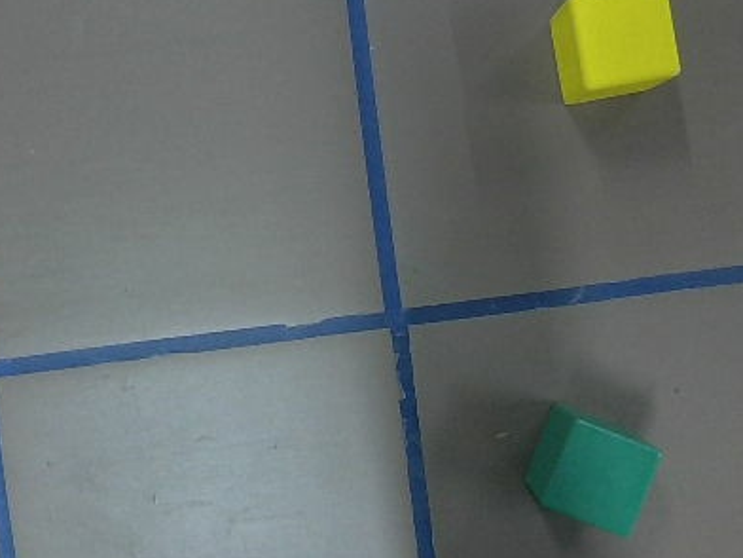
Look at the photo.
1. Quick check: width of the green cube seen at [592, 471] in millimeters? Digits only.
61
